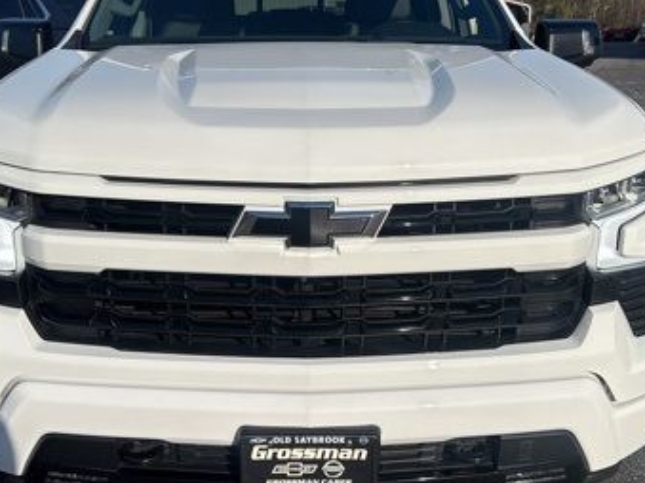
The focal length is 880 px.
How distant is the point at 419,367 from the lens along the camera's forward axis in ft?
7.16

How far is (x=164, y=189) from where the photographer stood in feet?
6.81

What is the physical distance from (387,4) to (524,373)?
2073 millimetres

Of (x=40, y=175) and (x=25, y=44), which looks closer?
(x=40, y=175)

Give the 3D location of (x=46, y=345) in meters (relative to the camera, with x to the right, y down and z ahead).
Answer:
(-0.70, 0.26, 2.21)

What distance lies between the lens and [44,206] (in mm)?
2168

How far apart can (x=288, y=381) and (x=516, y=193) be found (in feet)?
2.35

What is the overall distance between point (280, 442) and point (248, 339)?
260 mm

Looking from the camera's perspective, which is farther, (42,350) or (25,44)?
(25,44)

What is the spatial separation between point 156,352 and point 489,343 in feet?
2.75

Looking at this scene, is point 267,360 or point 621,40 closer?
point 267,360

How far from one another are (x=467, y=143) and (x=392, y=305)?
0.44 m

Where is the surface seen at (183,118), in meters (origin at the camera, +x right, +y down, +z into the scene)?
(-0.35, -0.31, 2.21)

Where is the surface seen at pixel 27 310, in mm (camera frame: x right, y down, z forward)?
(-748, 176, 2213)

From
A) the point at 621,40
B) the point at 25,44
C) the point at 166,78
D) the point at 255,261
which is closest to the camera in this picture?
the point at 255,261

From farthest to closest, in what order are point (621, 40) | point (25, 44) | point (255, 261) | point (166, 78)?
point (621, 40) → point (25, 44) → point (166, 78) → point (255, 261)

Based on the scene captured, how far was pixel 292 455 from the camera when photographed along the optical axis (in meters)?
2.14

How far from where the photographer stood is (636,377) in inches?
92.2

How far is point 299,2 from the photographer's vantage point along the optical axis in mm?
3710

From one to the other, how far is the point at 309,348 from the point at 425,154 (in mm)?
554

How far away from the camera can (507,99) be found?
8.01ft

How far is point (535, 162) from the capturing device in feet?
7.10

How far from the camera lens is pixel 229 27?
11.7ft
